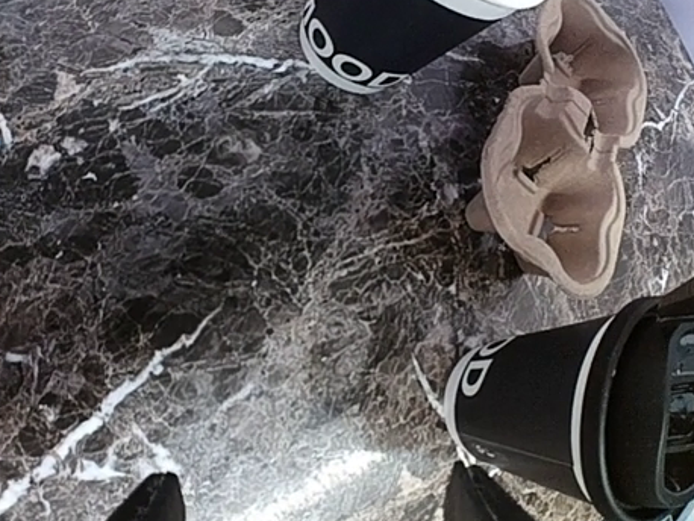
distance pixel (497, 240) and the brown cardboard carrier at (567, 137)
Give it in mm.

71 millimeters

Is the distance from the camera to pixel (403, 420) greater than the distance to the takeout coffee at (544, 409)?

yes

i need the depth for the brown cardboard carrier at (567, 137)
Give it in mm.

271 millimeters

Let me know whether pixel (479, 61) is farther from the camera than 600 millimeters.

no

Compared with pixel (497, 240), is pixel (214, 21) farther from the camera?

no

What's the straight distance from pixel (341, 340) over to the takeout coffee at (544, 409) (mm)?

96 millimeters

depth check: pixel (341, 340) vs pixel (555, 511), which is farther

pixel (555, 511)

